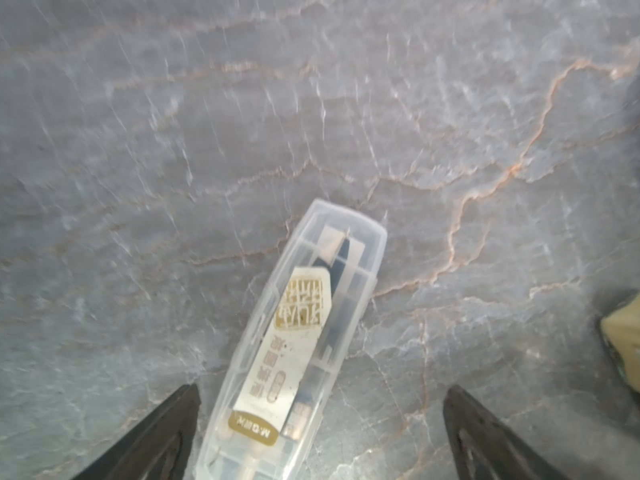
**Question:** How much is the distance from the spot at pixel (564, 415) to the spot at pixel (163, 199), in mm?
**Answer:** 239 mm

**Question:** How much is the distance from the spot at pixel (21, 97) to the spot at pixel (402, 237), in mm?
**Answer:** 202 mm

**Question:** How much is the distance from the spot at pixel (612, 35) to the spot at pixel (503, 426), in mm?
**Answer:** 241 mm

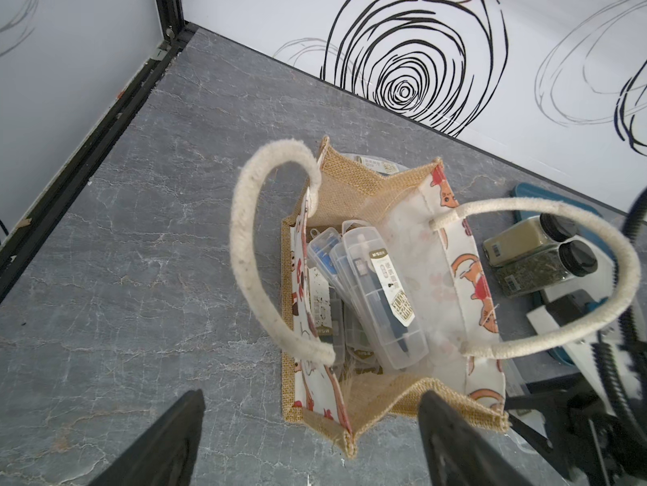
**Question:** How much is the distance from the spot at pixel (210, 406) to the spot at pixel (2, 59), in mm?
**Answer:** 376 mm

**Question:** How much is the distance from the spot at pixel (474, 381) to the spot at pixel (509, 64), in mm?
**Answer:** 495 mm

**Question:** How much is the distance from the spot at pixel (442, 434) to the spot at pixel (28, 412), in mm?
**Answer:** 329 mm

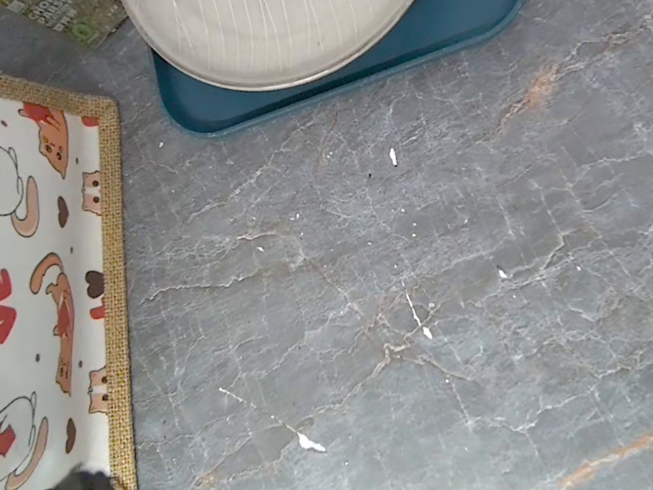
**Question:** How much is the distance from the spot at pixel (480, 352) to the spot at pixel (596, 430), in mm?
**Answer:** 64 mm

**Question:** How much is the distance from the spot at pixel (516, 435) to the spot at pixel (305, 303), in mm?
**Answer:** 126 mm

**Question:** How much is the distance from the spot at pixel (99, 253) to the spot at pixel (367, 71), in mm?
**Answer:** 187 mm

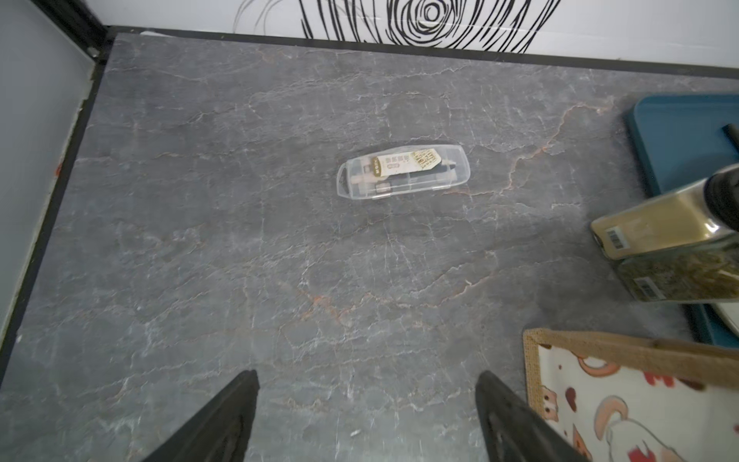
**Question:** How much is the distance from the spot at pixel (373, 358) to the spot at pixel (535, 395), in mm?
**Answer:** 149 mm

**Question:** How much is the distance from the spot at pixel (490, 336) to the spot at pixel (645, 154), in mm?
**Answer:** 270 mm

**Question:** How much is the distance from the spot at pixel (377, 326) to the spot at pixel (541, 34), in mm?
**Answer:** 410 mm

